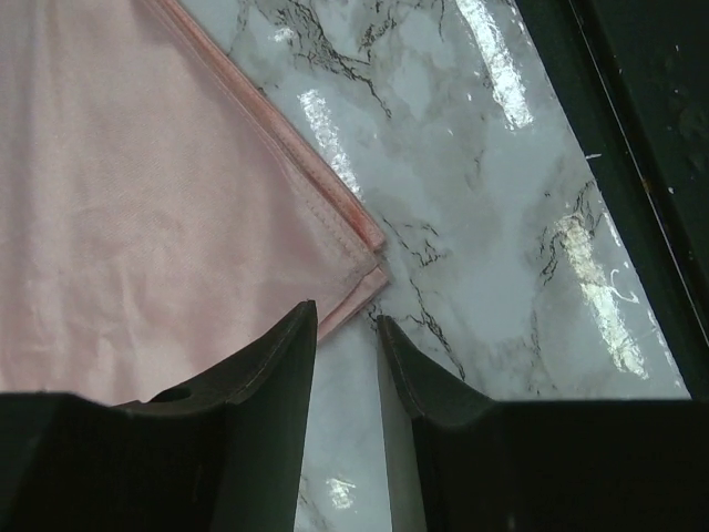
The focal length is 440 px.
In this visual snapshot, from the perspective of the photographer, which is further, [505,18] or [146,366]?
[146,366]

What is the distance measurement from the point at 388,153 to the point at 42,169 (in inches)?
6.95

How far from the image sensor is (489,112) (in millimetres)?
170

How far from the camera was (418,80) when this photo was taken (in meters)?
0.175

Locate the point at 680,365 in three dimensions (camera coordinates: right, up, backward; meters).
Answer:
(0.122, -0.035, -0.162)

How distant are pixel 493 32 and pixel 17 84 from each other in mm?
231

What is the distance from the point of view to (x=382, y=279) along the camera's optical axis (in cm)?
18.3

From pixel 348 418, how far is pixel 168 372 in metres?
0.091

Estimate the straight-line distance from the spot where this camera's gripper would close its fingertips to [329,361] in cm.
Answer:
4.9

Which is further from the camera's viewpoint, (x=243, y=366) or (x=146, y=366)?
(x=146, y=366)

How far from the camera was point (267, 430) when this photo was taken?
97 millimetres

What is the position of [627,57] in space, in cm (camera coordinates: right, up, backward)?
(9.9, 7.9, -15.8)

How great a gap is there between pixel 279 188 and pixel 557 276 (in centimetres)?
12.0

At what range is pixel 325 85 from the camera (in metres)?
0.183

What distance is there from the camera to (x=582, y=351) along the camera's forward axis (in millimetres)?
169

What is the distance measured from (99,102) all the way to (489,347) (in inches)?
8.35

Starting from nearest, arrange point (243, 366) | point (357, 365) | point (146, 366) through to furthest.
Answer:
point (243, 366) → point (357, 365) → point (146, 366)

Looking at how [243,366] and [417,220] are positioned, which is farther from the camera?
[417,220]

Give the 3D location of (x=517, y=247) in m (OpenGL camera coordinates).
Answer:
(0.064, 0.009, -0.171)

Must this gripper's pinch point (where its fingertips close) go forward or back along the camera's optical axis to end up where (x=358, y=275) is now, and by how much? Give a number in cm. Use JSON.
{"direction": "forward", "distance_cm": 3.6}

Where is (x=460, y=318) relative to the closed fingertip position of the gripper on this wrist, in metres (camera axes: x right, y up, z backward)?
(0.049, -0.001, -0.030)

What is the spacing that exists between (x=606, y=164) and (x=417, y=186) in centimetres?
7.2

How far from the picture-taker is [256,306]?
0.197 m

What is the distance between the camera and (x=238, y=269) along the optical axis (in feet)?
0.646

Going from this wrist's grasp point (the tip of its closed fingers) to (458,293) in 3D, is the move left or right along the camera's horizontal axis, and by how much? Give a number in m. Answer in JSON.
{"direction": "right", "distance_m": 0.048}

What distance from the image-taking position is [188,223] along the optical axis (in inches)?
7.89

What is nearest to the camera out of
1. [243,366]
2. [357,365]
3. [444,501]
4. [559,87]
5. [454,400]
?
[444,501]
